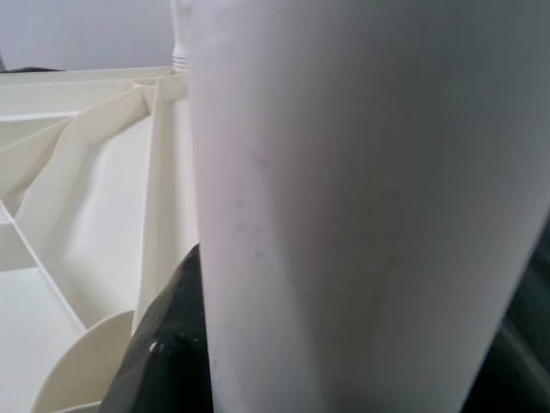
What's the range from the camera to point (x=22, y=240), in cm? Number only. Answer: 20.4
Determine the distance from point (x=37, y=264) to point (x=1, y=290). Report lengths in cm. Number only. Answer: 2.0
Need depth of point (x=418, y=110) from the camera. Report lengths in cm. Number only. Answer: 4.5
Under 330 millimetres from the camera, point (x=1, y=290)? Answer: Yes.
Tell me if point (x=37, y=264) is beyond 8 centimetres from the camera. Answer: Yes.
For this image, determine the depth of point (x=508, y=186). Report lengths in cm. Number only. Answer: 5.0
